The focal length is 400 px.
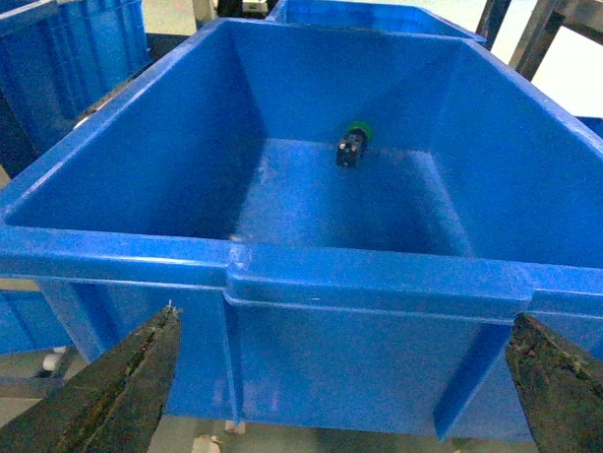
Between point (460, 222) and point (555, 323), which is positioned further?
point (460, 222)

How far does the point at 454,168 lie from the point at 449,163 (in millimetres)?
24

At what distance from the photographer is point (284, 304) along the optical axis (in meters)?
0.156

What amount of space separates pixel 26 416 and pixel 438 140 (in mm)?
610

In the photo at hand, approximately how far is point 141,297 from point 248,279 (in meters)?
0.063

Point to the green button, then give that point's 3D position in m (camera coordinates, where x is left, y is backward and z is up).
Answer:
(353, 144), at (-0.074, -0.559, 0.116)

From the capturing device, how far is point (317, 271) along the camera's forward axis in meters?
0.155

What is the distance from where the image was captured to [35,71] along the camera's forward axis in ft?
1.686

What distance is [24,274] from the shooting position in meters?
0.163

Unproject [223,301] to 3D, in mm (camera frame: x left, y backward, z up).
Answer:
(34, -173, -33)

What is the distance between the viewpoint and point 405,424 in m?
0.252

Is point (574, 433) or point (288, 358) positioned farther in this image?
point (288, 358)

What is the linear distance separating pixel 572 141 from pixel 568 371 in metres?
0.272

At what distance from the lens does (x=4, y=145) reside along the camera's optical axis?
293 mm

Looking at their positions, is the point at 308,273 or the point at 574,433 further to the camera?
the point at 308,273

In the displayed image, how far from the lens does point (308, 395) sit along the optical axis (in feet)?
0.764

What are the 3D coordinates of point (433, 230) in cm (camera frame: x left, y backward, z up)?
(-15.9, -47.3, -0.5)

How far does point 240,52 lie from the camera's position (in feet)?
1.832
